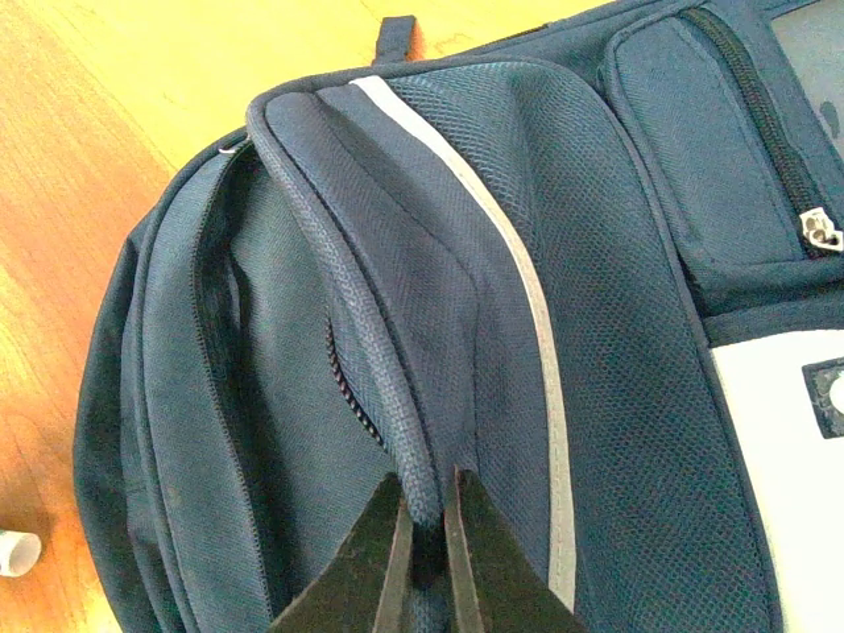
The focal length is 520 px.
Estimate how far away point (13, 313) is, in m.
0.33
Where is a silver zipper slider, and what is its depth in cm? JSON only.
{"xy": [822, 234], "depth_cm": 17.4}
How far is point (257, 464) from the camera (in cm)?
17.6
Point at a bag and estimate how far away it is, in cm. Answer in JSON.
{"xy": [455, 211], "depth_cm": 13.0}
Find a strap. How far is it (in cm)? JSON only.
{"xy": [397, 29], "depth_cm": 38.1}
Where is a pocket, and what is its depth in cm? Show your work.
Pixel: (748, 190)
Endpoints: (658, 188), (815, 120)
Apparent size = sqrt((815 - 658)^2 + (188 - 120)^2) = 171 px
True size: about 6.1 cm
Depth = focal length * true size / apparent size = 520 * 6.1 / 171 = 18.5 cm
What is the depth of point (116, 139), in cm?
38.1
